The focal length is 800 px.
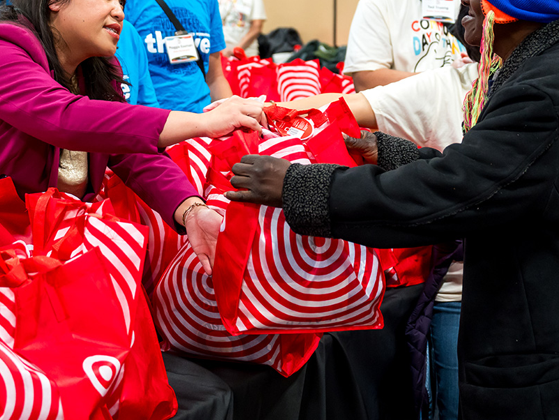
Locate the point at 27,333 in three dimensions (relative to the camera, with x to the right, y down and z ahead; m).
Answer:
(-0.34, 0.17, 1.07)

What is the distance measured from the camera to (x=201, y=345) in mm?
1508

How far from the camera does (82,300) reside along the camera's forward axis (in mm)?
1097

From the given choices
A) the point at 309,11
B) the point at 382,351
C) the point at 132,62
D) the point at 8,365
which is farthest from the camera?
the point at 309,11

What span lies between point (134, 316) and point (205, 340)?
35 centimetres

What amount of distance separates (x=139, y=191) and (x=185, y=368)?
15.2 inches

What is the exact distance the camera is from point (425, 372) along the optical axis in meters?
2.06

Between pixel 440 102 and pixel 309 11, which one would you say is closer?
pixel 440 102

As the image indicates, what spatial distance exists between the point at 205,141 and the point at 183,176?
0.41ft

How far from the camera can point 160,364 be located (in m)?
1.25

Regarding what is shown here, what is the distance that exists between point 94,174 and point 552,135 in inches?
36.9

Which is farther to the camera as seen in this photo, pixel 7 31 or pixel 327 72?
pixel 327 72

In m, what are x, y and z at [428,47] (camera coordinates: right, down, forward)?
(0.55, -0.61, 3.00)

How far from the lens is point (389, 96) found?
1.93 meters

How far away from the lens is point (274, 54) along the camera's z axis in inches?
289

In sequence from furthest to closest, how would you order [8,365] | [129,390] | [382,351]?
[382,351], [129,390], [8,365]

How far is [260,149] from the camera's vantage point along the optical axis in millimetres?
1328

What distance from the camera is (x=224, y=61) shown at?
392 centimetres

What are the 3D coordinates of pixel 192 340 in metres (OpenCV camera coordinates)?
(-0.16, 0.25, 1.51)

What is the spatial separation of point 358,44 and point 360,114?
1.19 meters

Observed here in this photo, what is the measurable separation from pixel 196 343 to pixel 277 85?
6.61ft

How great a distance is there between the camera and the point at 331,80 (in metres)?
3.32

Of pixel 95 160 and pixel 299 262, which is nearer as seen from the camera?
pixel 299 262
